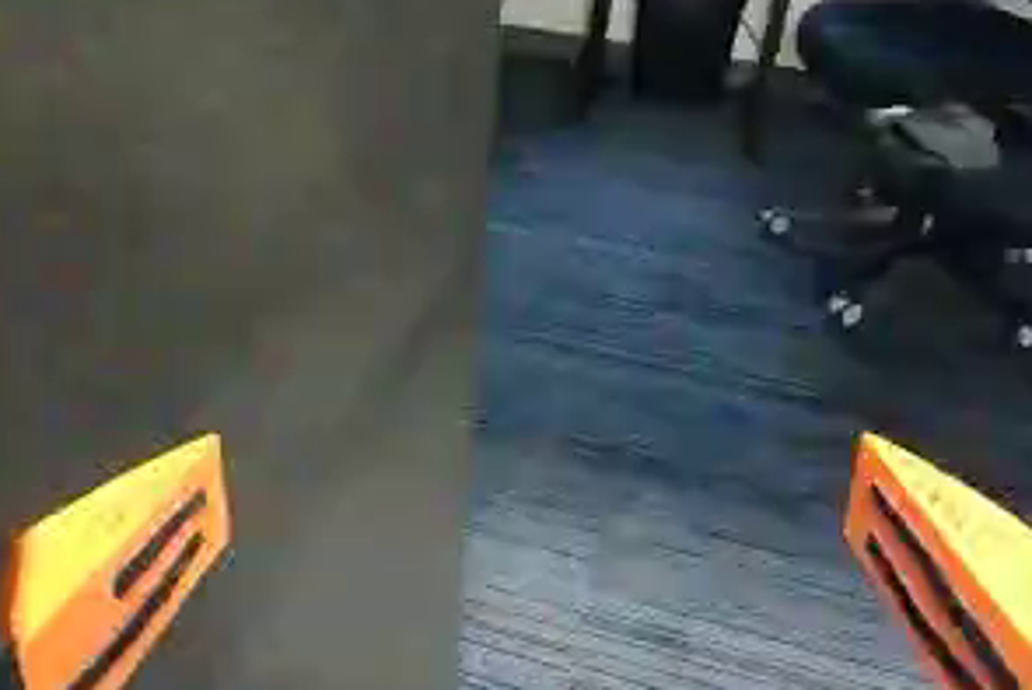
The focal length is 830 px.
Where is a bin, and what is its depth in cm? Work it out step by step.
Position in the image: (690, 5)
Edges: (639, 25), (733, 36)
Apparent size = sqrt((733 - 639)^2 + (36 - 25)^2) = 95 px
Real size: about 29.7 cm
Depth = focal length * real size / apparent size = 830 * 29.7 / 95 = 259.5 cm
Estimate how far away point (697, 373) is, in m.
1.554
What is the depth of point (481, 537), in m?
1.200
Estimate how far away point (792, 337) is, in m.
1.667
